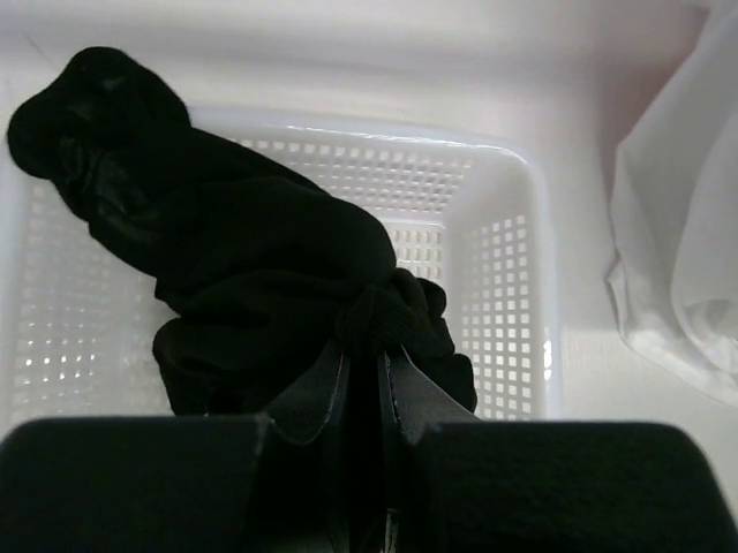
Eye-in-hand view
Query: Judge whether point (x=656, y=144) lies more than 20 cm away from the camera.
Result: yes
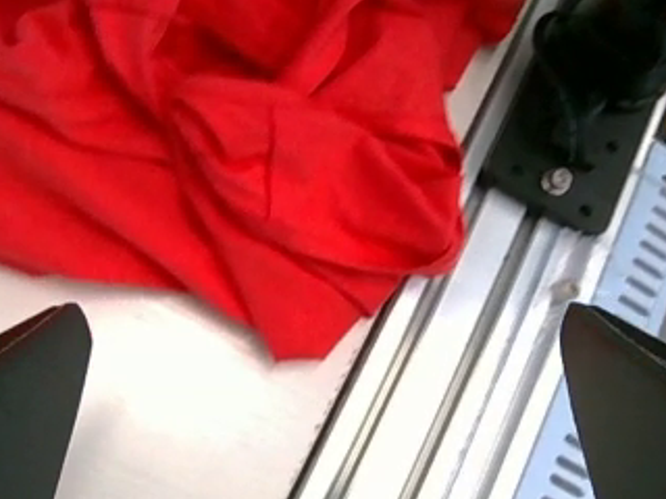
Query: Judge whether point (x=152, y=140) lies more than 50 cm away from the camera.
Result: no
